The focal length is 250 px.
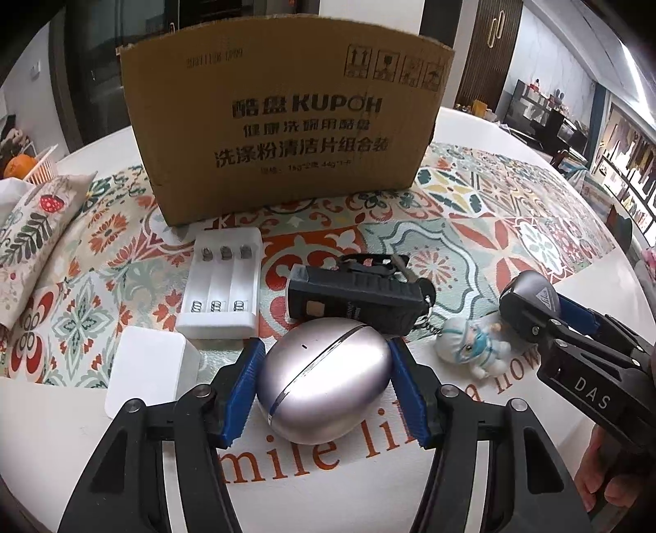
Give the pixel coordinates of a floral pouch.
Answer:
(29, 238)

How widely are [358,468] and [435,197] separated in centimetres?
24.3

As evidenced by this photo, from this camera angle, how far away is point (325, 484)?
91 millimetres

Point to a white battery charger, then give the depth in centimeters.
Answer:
[223, 287], 14.2 centimeters

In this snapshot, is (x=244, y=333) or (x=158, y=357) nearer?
(x=158, y=357)

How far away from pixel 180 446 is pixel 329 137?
188 mm

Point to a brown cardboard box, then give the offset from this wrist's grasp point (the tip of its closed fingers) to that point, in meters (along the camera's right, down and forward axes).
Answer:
(283, 119), offset (-0.027, -0.137, 0.007)

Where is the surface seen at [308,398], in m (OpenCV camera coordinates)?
(-0.006, 0.043, 0.084)

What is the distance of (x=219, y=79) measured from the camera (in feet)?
0.33

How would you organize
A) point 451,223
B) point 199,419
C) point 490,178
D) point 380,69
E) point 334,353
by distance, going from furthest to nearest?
point 490,178
point 451,223
point 380,69
point 334,353
point 199,419

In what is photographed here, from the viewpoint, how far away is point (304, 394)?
85mm

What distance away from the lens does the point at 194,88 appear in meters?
0.10

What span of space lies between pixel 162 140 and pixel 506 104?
3.46 meters

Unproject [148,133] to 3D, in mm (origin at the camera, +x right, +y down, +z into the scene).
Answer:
(-108, -89, 107)

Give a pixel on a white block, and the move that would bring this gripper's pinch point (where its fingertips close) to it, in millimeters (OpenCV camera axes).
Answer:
[148, 369], offset (-85, 9, -37)

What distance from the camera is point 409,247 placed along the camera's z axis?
0.18m

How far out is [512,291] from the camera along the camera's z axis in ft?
0.43

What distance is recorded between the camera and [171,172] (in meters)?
0.14

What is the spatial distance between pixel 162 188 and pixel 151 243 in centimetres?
5.1

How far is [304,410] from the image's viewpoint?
0.270 ft

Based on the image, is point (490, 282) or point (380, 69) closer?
point (380, 69)

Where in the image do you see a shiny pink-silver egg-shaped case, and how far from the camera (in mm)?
(323, 376), 88 mm

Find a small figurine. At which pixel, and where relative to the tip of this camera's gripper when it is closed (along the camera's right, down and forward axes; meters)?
(475,344), offset (0.082, 0.001, -0.014)
